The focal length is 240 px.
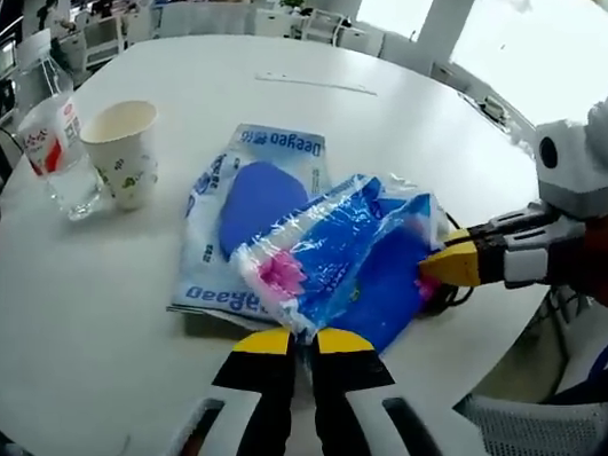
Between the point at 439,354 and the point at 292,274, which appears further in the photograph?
the point at 439,354

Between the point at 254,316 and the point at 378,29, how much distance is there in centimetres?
410.9

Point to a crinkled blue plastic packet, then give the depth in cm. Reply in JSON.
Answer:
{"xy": [353, 251], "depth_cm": 14.2}

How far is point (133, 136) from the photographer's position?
129 mm

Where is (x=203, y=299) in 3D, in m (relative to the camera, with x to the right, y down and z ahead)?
(-0.062, 0.045, 0.136)

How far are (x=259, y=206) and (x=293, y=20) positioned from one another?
3556 millimetres

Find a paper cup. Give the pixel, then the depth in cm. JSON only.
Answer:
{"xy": [123, 150], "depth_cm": 13.0}

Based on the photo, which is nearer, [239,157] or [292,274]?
[292,274]

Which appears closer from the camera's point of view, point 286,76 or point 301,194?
point 301,194

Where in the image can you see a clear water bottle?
(58, 144)

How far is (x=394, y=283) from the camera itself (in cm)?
14.4

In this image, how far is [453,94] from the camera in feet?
3.35

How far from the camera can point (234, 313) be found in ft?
0.44

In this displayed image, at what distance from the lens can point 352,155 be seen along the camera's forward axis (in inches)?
12.03

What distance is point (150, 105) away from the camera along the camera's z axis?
0.15m

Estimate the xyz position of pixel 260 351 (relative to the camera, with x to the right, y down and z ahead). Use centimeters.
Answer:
(-1.8, 5.0, 8.8)

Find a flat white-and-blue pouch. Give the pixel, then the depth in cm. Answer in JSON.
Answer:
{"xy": [202, 242], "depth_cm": 17.2}

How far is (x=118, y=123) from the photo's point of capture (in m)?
0.15

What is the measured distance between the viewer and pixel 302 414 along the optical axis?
0.408 ft

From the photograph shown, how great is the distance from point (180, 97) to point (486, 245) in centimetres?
43.4

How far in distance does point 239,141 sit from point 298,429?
26.2 centimetres
